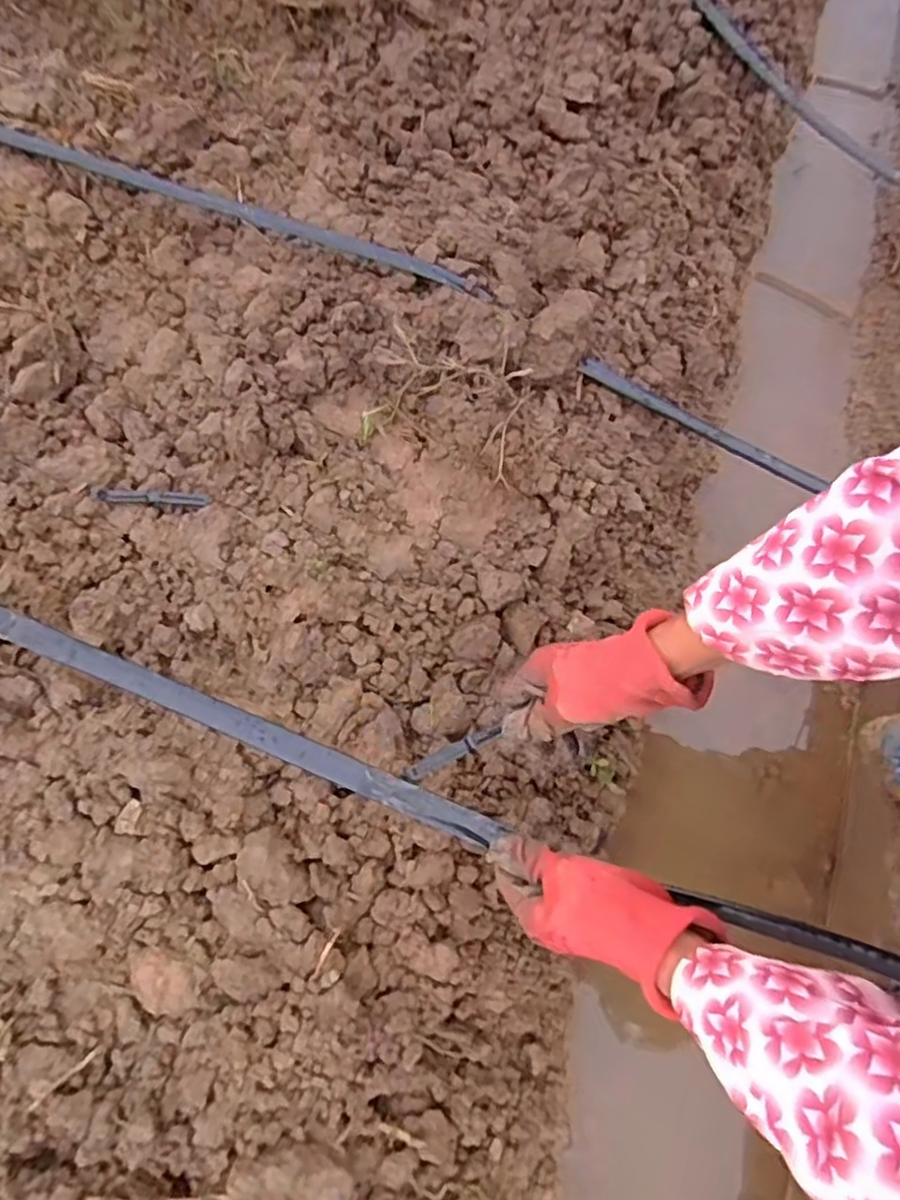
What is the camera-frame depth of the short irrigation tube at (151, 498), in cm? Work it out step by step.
Edge pixels: (92, 494), (211, 502)
True span across the line of sight ≈ 11.1 cm
Span in pixels = sqrt((211 - 92)^2 + (502 - 494)^2) = 119 px
Focal length ≈ 660 px
Depth = focal length * true span / span in pixels = 660 * 11.1 / 119 = 61.6 cm
